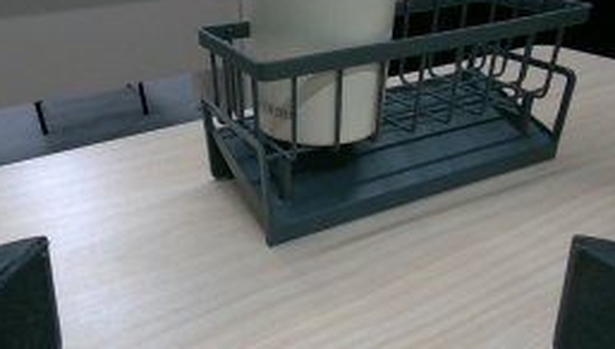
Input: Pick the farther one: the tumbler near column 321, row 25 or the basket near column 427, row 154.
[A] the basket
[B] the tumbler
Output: [A]
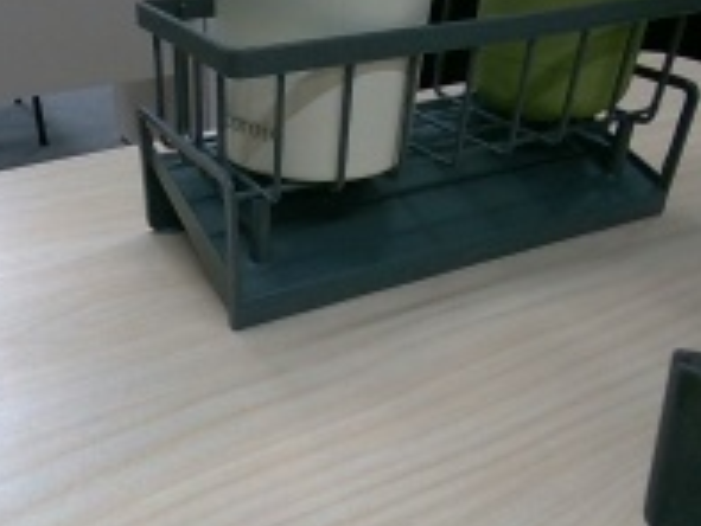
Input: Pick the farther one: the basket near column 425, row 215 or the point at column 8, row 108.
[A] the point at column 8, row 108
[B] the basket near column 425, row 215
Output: [A]
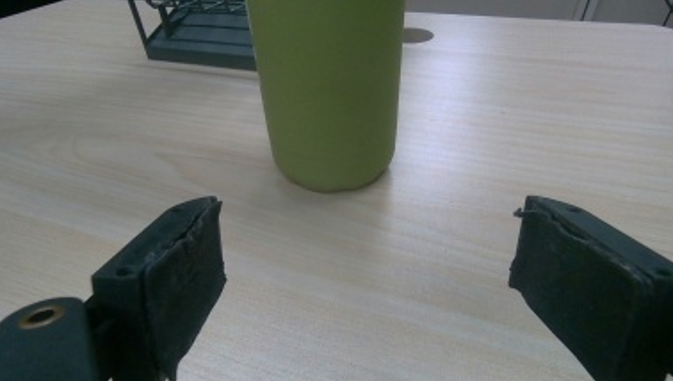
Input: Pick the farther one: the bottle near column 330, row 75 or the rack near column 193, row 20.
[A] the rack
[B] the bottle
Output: [A]
